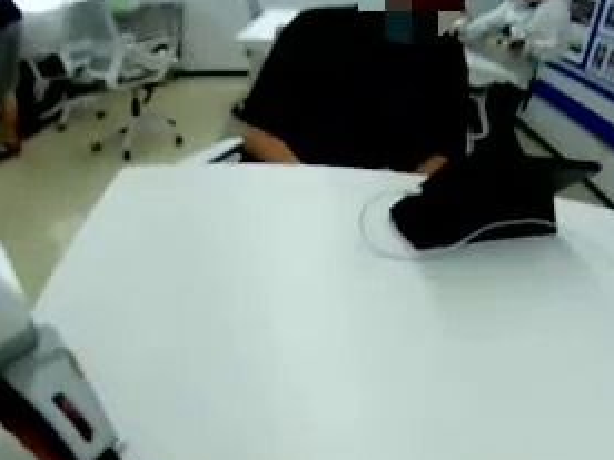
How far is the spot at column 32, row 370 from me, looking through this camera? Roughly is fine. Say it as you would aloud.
seventeen centimetres
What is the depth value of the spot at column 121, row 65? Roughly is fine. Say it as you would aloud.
two hundred thirty-three centimetres
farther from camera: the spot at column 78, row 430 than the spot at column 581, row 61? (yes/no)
no
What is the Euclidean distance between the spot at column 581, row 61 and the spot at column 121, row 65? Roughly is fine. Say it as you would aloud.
three hundred sixteen centimetres
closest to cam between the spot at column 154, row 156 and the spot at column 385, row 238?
the spot at column 385, row 238
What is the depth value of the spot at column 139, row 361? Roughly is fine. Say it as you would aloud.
thirty-two centimetres
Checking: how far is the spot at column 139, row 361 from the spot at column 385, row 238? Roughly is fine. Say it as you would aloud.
twenty-eight centimetres
